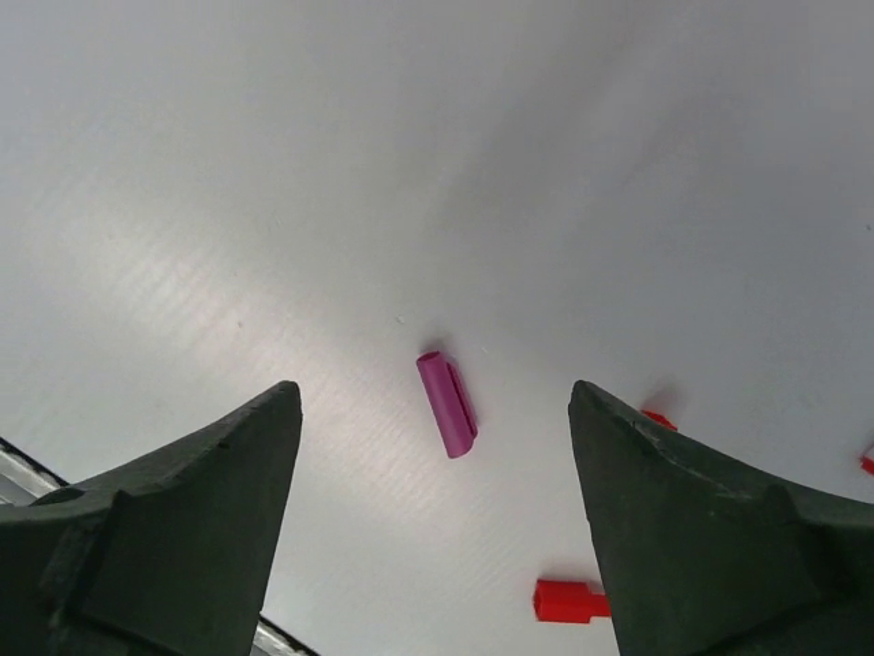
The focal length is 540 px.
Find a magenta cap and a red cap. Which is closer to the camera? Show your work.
Magenta cap: pixel (444, 388), depth: about 20.5 cm
Red cap: pixel (568, 602), depth: about 22.9 cm
Depths: 20.5 < 22.9
Closer to the camera: magenta cap
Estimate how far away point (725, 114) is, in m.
0.196
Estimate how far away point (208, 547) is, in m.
0.089
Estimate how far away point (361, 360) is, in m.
0.211
